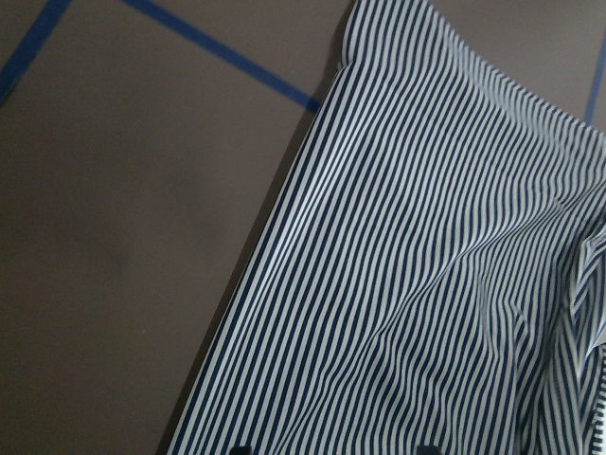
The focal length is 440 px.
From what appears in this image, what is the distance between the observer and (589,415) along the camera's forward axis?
1.213 ft

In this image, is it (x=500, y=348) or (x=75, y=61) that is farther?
(x=500, y=348)

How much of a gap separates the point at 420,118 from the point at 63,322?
28.1cm

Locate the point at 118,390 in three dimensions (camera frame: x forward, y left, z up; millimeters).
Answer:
(247, 104, -90)

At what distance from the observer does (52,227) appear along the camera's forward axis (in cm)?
24.0

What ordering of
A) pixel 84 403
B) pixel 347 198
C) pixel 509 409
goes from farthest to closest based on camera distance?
1. pixel 509 409
2. pixel 347 198
3. pixel 84 403

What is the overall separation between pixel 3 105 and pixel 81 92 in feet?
0.131

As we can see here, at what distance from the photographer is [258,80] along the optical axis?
0.967 ft

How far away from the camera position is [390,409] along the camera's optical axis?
309 mm

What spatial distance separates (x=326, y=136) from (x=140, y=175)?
0.406 ft

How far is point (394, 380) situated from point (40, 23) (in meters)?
0.314

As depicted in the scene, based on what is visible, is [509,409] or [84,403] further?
[509,409]

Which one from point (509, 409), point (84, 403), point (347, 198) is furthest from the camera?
point (509, 409)

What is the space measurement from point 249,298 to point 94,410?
0.345 ft

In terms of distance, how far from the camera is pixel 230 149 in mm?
285

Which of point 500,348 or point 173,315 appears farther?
point 500,348

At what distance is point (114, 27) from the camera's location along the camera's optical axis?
0.259 metres

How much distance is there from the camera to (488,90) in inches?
14.42

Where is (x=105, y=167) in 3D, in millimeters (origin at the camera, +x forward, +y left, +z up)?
(252, 113, 36)

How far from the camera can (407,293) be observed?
12.76 inches

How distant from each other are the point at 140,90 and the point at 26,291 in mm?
129

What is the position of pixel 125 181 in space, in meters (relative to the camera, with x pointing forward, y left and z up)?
(0.257, 0.104, 0.028)

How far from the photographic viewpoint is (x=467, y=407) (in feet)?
1.088
